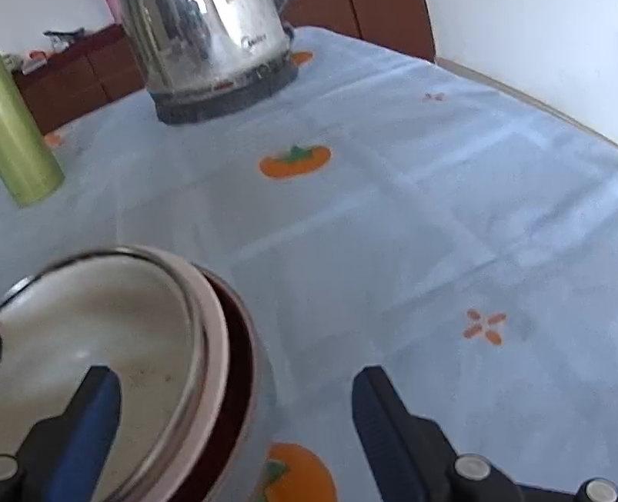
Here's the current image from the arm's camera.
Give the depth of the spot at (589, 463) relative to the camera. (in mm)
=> 126 millimeters
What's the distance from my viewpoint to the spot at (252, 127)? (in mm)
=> 388 millimeters
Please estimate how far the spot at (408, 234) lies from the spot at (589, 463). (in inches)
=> 5.6 inches
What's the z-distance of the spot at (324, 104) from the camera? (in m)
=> 0.390 meters
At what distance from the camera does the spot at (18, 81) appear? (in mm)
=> 1731 millimeters
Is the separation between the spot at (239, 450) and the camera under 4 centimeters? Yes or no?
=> no
